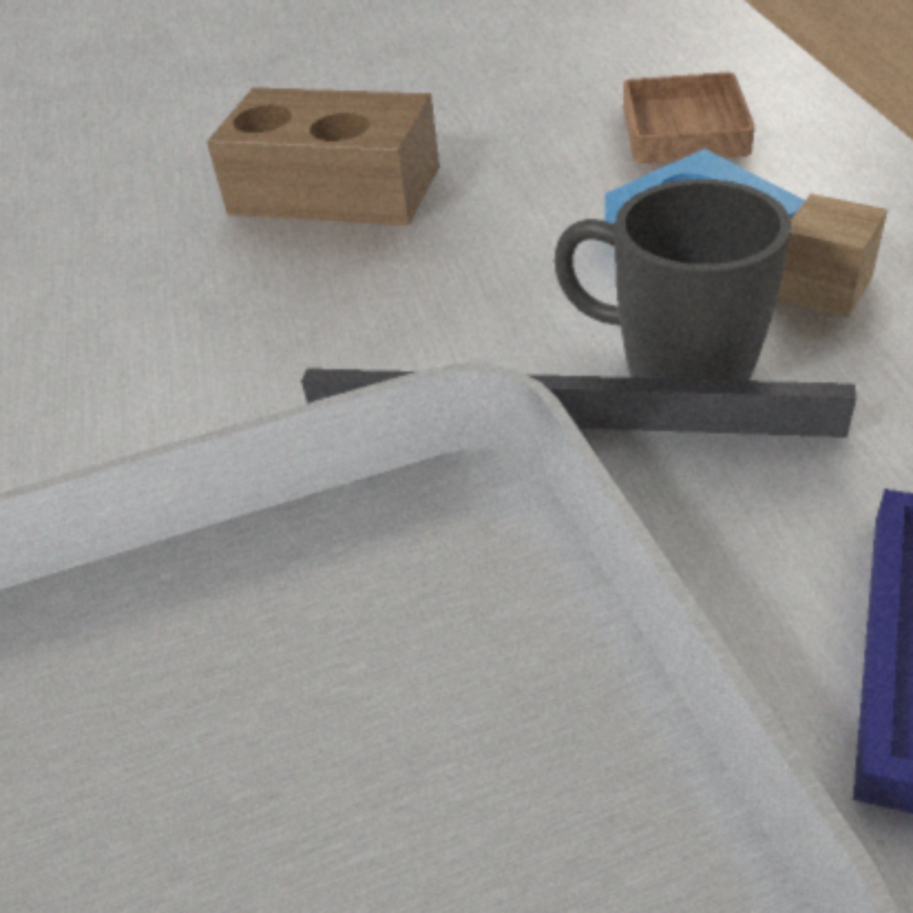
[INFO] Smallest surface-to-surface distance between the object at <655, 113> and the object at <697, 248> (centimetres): 17
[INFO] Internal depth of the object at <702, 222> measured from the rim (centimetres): 8
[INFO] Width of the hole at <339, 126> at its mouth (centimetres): 4
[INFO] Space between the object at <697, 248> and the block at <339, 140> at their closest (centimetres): 15
